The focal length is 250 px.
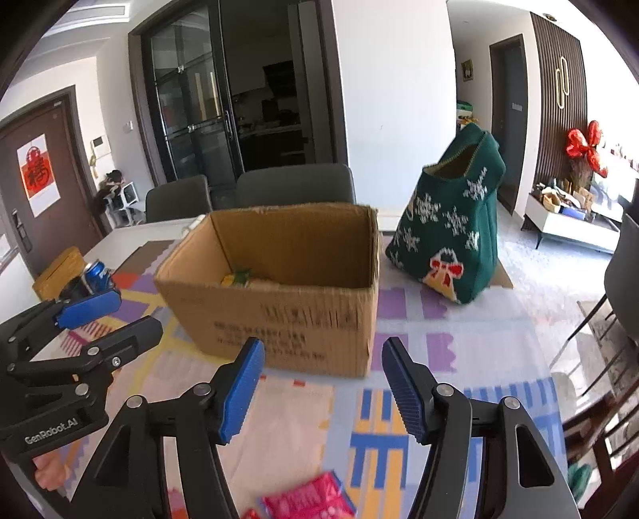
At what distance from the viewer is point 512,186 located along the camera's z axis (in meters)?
2.099

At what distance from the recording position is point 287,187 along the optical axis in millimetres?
687

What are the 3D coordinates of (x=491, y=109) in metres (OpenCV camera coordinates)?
(2.174, -2.138, 2.083)

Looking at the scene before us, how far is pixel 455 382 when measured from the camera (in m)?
0.247

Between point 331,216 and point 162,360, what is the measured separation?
333 millimetres

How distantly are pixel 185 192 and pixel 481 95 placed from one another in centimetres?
377.2

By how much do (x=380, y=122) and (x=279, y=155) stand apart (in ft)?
8.054

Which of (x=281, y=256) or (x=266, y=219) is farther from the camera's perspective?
(x=281, y=256)

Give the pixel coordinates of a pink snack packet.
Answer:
(308, 499)

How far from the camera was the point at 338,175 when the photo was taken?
64.9 cm

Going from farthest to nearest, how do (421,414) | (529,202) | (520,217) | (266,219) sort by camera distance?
(520,217)
(529,202)
(266,219)
(421,414)

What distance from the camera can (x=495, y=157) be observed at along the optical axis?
0.245 meters

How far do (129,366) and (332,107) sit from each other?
4.397ft

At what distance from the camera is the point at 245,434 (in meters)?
0.226

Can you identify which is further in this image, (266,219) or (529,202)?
(529,202)

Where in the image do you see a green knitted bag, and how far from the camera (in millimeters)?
[451,232], 294 millimeters

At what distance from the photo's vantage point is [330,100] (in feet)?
3.559

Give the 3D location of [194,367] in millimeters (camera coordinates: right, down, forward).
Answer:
(-183, 132, 300)

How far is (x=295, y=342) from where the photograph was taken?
9.25 inches
